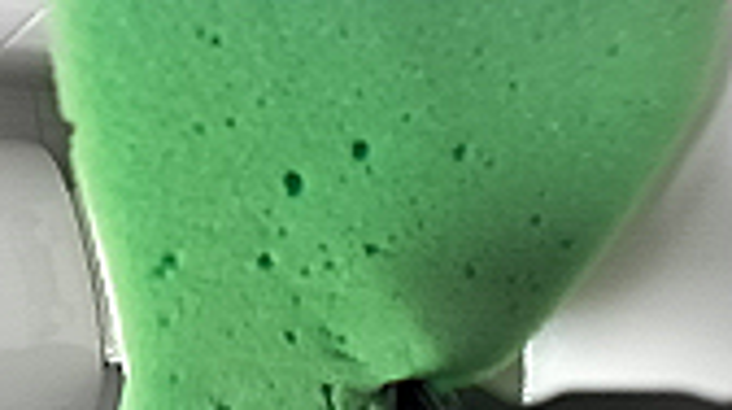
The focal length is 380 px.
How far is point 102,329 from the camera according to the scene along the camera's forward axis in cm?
43.9

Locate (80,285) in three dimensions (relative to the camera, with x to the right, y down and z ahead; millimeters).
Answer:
(-304, 85, 418)

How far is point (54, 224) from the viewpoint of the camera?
405mm

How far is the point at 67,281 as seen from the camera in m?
0.409

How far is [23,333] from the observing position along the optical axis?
15.18 inches

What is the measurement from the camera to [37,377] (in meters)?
0.398

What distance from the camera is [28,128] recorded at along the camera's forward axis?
1.708 feet

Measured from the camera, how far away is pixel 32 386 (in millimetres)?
397

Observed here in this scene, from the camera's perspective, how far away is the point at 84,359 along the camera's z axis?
1.416 feet

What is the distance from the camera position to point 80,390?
0.438 metres
